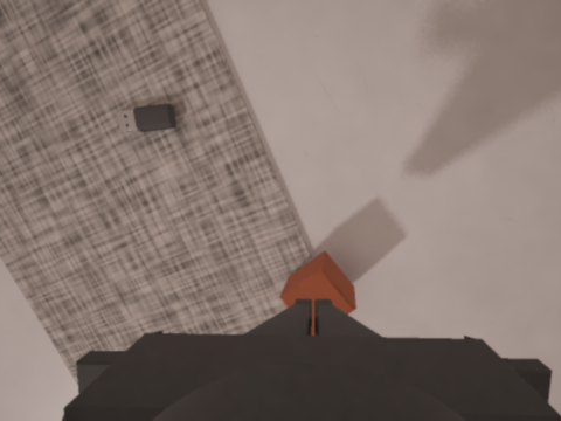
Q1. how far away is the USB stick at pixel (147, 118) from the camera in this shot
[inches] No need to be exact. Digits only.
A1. 7

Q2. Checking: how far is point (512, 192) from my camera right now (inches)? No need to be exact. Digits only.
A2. 6

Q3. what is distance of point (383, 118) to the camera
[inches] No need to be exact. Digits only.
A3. 6

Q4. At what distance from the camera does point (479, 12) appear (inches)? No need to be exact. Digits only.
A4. 6

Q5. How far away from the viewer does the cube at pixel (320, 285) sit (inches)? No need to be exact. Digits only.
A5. 6

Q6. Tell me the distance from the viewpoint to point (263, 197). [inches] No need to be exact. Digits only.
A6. 7

